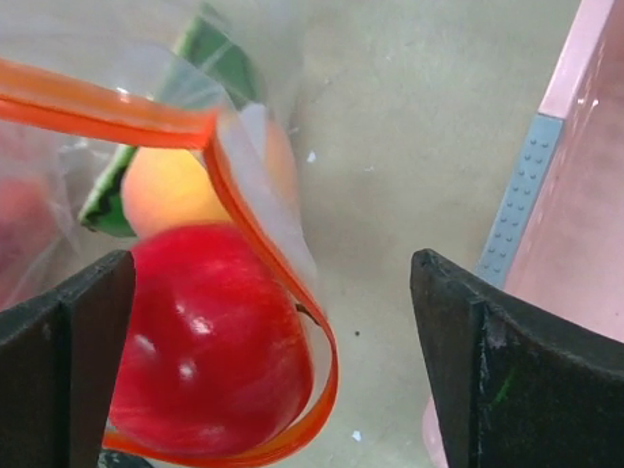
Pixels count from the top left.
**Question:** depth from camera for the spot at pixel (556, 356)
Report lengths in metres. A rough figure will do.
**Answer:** 0.08 m.

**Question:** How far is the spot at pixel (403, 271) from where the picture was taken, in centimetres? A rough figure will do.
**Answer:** 31 cm.

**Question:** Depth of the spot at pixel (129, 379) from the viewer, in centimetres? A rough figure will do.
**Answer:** 15 cm.

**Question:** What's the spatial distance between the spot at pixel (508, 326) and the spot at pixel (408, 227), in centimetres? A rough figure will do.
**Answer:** 21 cm.

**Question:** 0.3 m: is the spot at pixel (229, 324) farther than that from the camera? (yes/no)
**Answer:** No.

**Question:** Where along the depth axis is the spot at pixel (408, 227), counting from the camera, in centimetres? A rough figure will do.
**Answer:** 31 cm.

